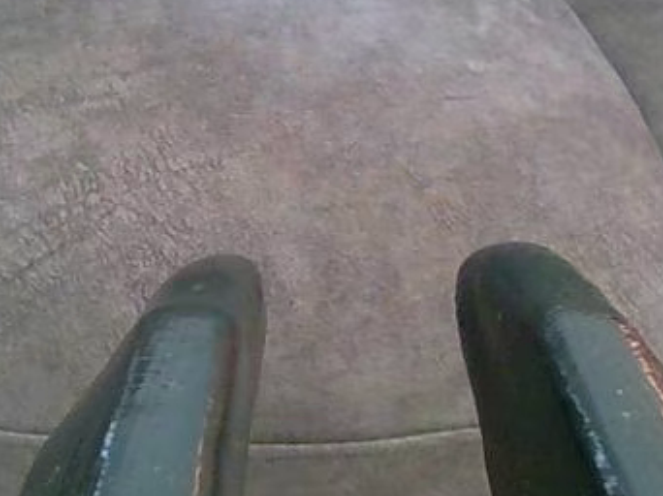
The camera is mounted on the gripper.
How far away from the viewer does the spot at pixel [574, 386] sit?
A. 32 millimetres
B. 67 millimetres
B.
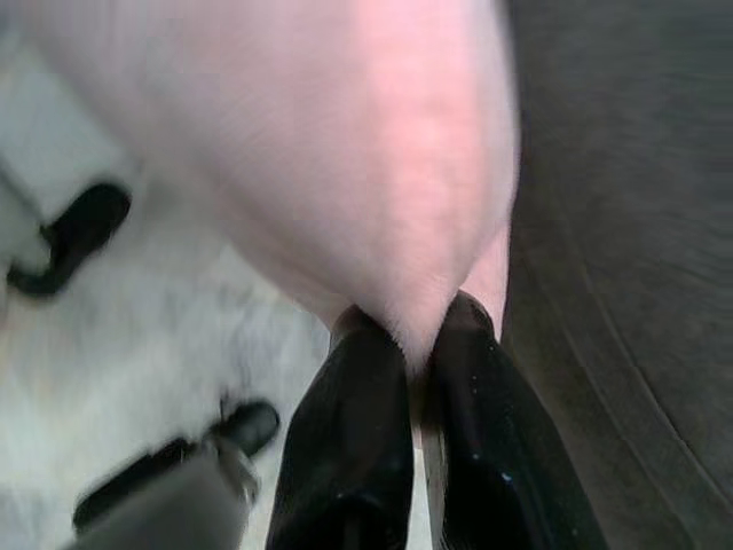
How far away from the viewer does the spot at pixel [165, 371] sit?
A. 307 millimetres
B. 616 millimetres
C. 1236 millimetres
B.
